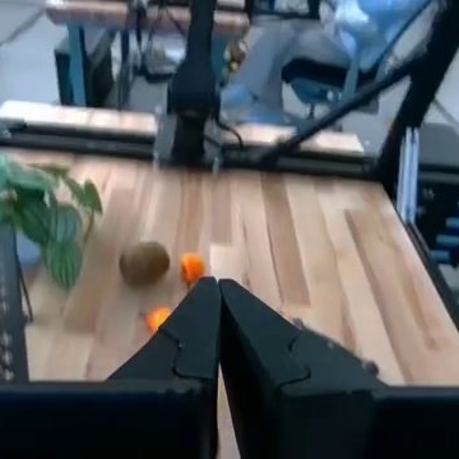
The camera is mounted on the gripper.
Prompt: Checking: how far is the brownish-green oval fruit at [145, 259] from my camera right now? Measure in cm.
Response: about 51.9cm

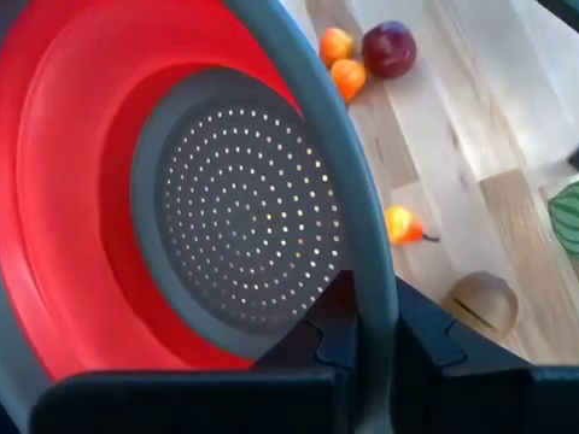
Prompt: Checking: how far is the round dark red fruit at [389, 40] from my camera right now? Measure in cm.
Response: about 32.5cm

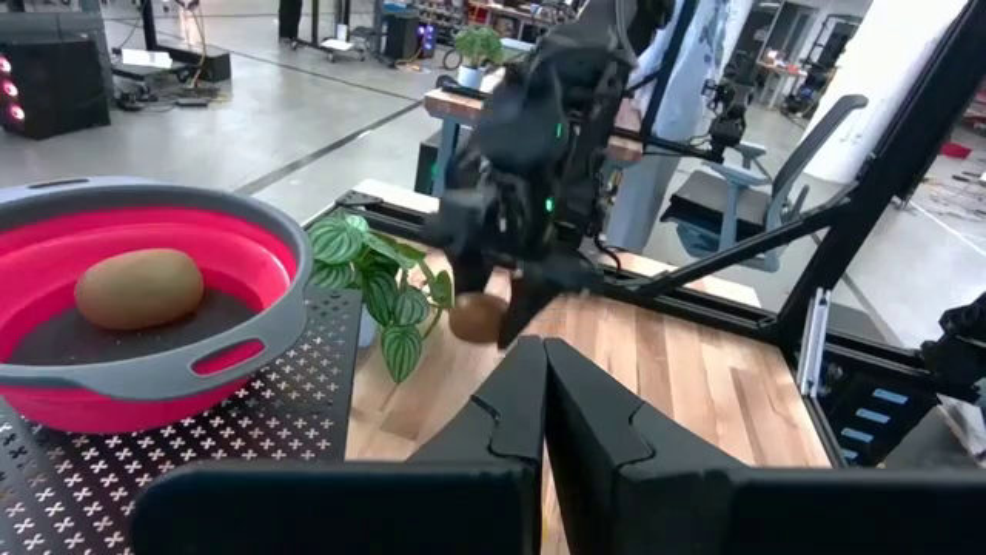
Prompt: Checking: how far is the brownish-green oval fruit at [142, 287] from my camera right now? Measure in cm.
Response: about 31.8cm

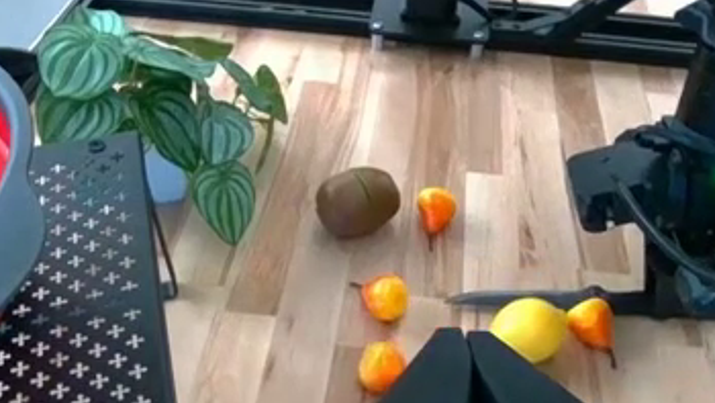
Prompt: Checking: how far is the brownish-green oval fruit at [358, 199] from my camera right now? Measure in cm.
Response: about 50.3cm

